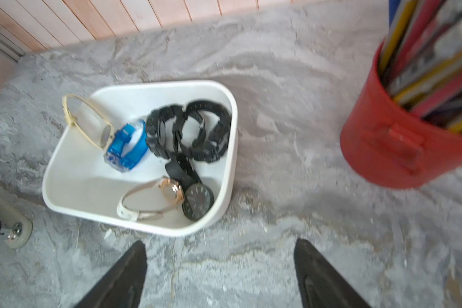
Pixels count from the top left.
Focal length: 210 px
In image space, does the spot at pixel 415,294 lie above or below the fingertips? below
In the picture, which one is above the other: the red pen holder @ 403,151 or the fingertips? the red pen holder @ 403,151
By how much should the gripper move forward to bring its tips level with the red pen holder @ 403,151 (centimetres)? 6.6 centimetres
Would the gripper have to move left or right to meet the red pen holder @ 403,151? right
